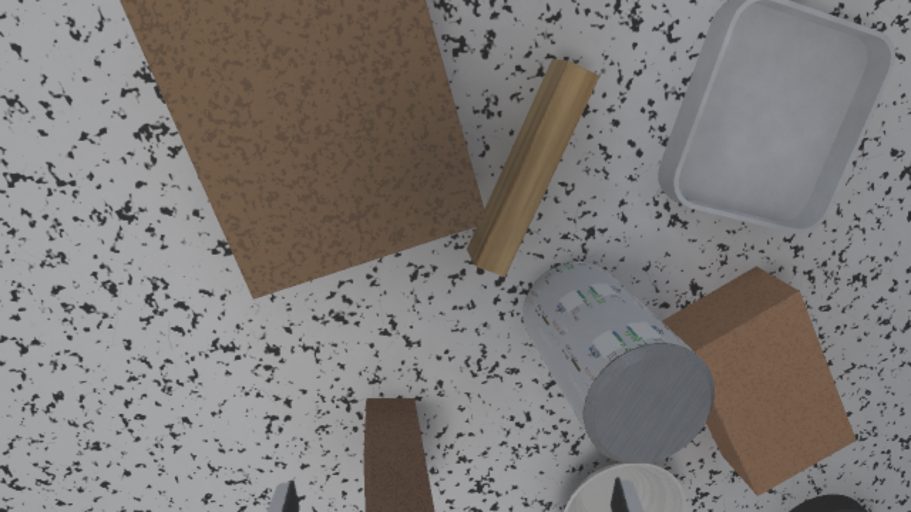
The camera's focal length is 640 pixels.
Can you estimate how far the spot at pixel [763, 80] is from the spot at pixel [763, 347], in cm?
16
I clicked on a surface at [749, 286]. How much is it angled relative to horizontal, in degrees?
90
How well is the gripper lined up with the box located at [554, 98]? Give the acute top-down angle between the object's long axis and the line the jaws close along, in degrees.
66
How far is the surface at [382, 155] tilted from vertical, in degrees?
90
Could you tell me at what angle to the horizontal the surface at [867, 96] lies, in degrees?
89
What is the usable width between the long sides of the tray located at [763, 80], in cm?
10
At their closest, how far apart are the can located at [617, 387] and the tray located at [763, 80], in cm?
6
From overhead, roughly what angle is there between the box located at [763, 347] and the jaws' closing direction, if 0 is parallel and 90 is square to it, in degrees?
61
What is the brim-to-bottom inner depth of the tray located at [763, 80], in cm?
2
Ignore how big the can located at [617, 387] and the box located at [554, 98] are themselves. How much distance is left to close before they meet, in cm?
3
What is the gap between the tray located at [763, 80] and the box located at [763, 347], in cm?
3
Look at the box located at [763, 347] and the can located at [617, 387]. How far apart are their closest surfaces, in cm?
3
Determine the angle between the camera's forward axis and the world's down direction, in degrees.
21
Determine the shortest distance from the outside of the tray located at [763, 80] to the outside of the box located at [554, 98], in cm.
7
